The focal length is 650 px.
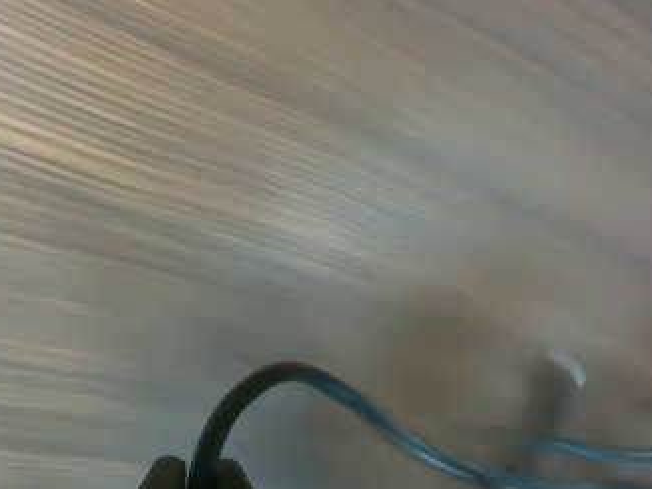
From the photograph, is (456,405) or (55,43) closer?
(55,43)

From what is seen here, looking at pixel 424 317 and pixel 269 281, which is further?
pixel 424 317

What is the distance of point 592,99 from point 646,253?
0.290 ft

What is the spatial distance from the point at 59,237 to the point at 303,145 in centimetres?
9.1

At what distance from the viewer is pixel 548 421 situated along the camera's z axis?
1.081 ft

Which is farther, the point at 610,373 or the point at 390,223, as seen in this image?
the point at 610,373

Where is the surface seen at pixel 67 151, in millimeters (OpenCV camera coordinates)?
(-77, -28, 185)

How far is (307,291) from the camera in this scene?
0.791 ft

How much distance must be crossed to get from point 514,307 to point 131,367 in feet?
0.578

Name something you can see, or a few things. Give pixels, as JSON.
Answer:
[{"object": "cord", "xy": [243, 393]}]

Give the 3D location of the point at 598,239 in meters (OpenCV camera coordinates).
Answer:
(0.124, -0.002, 0.332)

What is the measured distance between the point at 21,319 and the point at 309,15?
0.459ft

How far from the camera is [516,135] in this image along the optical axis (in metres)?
0.292

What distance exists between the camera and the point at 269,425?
23.9 centimetres

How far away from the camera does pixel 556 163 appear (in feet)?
1.011

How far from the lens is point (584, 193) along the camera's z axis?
322mm

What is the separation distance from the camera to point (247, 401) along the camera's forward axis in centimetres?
23.2

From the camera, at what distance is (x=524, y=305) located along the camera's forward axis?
30.8 cm
